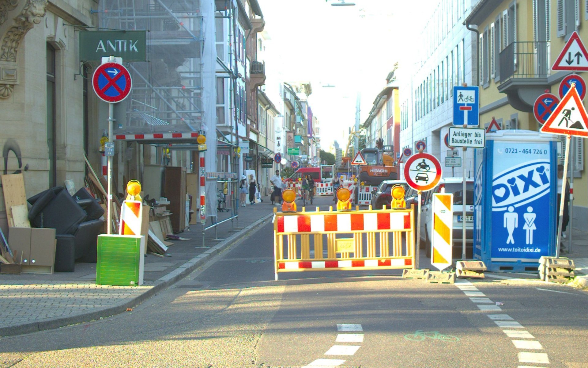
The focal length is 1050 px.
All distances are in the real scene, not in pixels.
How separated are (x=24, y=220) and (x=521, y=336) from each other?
918cm

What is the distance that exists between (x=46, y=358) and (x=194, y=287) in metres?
6.71

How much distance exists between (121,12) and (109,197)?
3.95 metres

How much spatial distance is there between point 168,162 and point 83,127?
11.8 meters

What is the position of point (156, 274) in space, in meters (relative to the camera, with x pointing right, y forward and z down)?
(-2.14, 16.54, 1.48)

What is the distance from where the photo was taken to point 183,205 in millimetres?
27680

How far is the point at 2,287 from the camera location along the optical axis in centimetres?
1399

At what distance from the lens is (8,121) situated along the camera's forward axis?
1671cm

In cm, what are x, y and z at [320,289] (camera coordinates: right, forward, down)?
(39, 1443, 150)

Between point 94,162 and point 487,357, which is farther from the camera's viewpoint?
point 94,162

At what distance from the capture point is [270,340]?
983 cm

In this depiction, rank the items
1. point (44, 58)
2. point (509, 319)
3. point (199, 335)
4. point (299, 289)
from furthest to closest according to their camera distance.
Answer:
point (44, 58), point (299, 289), point (509, 319), point (199, 335)

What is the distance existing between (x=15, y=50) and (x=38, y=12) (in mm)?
914

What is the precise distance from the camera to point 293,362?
28.5ft

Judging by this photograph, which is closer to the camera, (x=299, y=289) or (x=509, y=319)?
(x=509, y=319)

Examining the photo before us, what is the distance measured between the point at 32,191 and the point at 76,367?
28.9 ft

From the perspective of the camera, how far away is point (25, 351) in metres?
9.54

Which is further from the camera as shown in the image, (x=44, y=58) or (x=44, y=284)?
(x=44, y=58)

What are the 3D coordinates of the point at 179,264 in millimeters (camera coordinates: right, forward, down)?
(-1950, 18228, 1449)

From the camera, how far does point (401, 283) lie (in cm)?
1524

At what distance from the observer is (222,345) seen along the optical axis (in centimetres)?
953

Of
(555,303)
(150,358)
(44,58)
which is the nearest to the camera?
(150,358)

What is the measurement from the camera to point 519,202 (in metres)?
16.8
